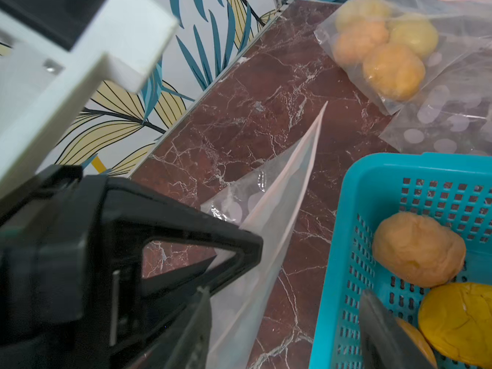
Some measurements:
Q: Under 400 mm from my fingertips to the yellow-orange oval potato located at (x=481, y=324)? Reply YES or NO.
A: YES
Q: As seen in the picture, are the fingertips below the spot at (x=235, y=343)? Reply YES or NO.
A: NO
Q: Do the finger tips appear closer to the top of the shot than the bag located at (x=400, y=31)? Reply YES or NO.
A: NO
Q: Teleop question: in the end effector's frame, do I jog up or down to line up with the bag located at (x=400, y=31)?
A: up
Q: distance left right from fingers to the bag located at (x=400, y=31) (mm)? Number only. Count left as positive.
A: -174
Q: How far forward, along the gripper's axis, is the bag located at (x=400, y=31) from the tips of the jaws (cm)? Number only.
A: 35.4
